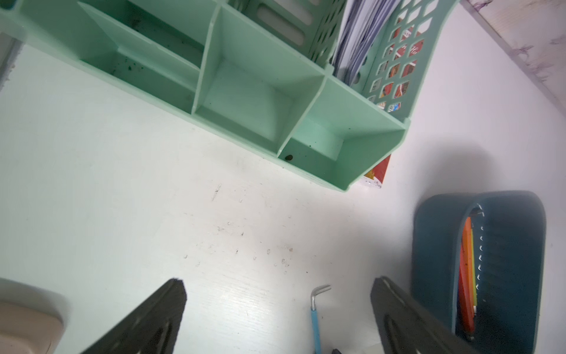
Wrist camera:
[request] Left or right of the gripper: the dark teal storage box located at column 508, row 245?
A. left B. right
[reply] B
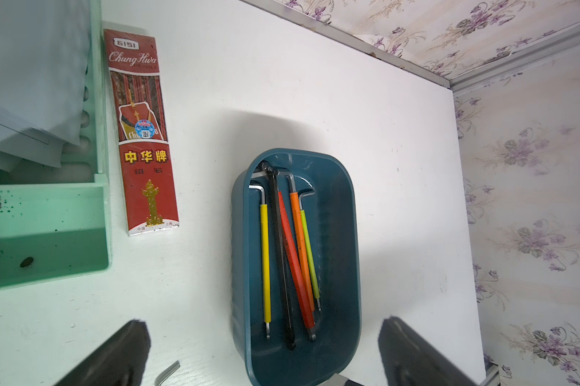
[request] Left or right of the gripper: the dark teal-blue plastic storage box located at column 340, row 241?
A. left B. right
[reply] B
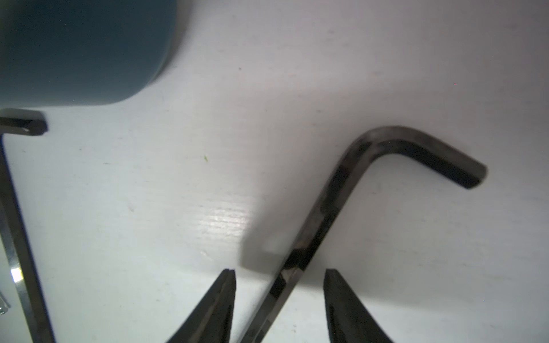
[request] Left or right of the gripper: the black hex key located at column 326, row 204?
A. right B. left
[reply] A
